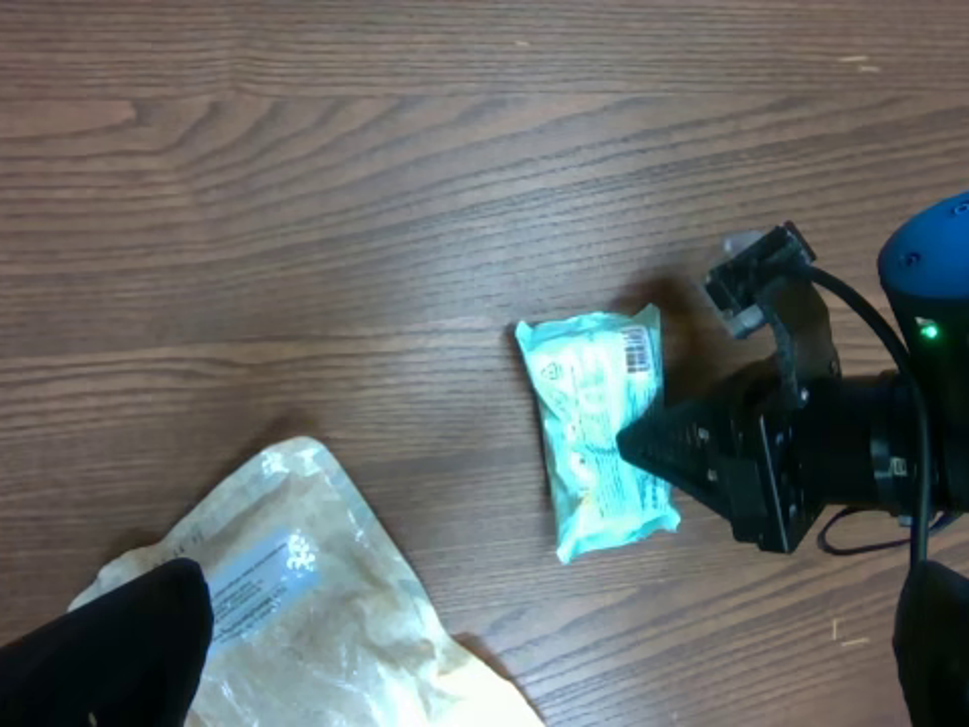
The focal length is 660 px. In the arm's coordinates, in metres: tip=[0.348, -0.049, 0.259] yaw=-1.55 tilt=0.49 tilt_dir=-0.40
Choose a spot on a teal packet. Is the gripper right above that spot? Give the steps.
Teal packet: at (590, 354)
Where the gripper would land: (436, 420)
Error right in the picture ≈ 0.079 m
Error up in the picture ≈ 0.036 m
Picture right, in the arm's axes = (cos(yaw), sin(yaw)) = (cos(-1.55), sin(-1.55)) = (0.021, -1.000)
Picture up, in the arm's axes = (-sin(yaw), cos(yaw)) = (1.000, 0.021)
Move = error right * picture right + error up * picture up = 0.079 * (0.021, -1.000) + 0.036 * (1.000, 0.021) = (0.038, -0.078) m
Goal = tip + move = (0.348, -0.049) + (0.038, -0.078) = (0.386, -0.127) m
Distance to move = sqrt(0.038^2 + (-0.078)^2) = 0.087 m
Lined up (within 0.02 m)? 0.087 >= 0.02, so no
